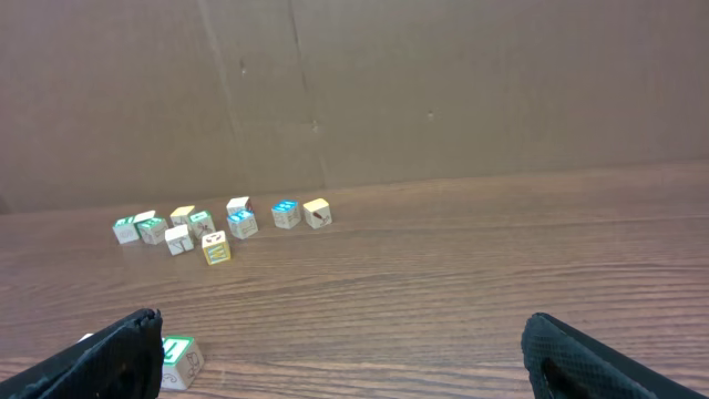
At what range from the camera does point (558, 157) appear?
57.4 centimetres

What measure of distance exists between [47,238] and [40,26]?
14.82 inches

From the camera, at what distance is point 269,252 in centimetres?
48.9

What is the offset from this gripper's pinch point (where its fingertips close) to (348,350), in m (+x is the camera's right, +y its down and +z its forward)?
(-0.002, 0.100, 0.223)

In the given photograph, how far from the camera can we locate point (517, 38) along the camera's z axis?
1.683 feet

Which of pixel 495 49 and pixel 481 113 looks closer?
pixel 495 49

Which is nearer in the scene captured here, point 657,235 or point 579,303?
point 579,303

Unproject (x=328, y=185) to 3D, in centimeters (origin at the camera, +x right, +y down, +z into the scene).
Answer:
(-4.2, -2.3, 66.2)

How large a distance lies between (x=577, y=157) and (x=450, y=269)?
33.8 cm

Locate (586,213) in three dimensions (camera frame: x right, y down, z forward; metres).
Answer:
(0.301, 0.019, 0.456)

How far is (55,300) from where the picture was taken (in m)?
0.457

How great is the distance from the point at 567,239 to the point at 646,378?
1.321ft

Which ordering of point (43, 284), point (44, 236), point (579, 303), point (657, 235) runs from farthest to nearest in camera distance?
point (44, 236) → point (43, 284) → point (657, 235) → point (579, 303)

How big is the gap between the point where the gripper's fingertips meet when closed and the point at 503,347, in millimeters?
253

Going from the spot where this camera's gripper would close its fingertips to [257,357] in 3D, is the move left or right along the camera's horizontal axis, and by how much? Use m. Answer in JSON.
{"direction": "left", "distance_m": 0.085}

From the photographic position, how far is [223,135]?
2.142 feet

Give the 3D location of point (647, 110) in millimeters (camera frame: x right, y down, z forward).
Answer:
(437, -130, 525)

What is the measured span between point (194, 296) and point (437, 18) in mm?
497

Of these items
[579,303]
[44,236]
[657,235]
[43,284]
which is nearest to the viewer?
[579,303]

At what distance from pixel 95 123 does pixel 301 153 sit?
1.370 ft

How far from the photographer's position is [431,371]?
0.938 ft

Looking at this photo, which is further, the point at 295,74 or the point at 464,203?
the point at 295,74

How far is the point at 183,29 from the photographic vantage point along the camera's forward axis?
0.580 meters

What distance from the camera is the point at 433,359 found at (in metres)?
0.295

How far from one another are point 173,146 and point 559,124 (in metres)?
0.675

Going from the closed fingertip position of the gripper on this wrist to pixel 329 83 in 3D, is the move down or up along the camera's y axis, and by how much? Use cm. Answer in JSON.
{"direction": "up", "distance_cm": 22.1}

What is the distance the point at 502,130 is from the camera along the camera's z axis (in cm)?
57.2
